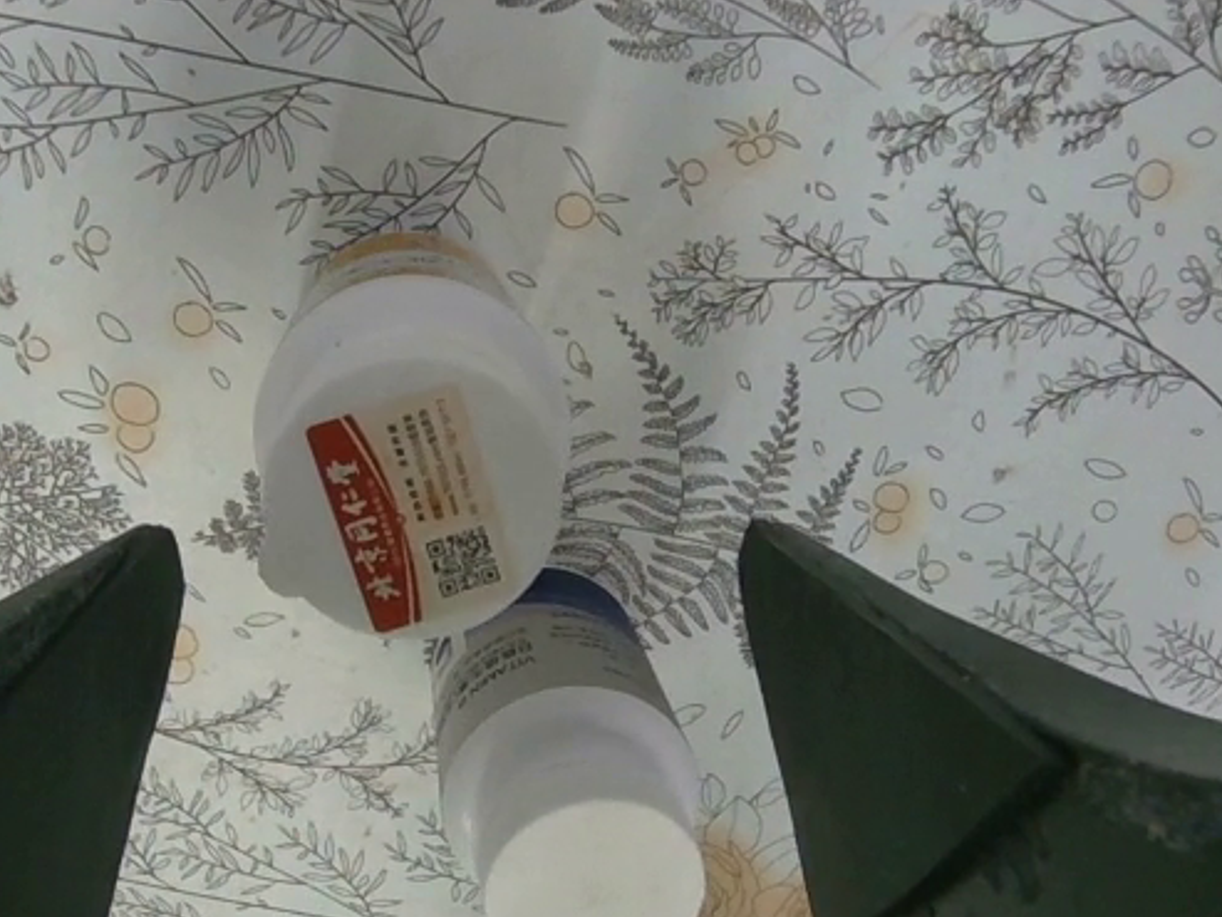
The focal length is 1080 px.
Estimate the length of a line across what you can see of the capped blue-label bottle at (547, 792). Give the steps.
Actual size: about 4.8 cm
Edge pixels: (448, 839), (680, 732)
Size in the image = sqrt((680 - 448)^2 + (839 - 732)^2) = 255 px
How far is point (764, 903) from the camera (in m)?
0.29
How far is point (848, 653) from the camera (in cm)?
10.8
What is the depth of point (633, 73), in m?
0.23
